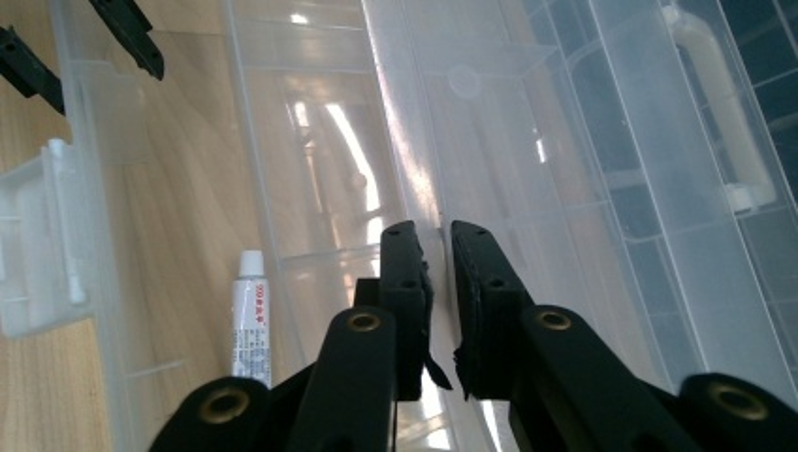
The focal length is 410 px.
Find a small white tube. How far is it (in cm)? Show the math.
Pixel: (253, 326)
Opposite edges: (234, 318), (268, 318)
Span in pixels = 268 - 234 = 34 px
Real span ≈ 1.9 cm
Depth = focal length * real span / span in pixels = 410 * 1.9 / 34 = 22.9 cm
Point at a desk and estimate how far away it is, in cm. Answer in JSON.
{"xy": [38, 375], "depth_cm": 20.6}
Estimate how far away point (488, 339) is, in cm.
7.6
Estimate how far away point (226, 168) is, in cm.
27.1
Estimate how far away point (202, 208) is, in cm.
25.9
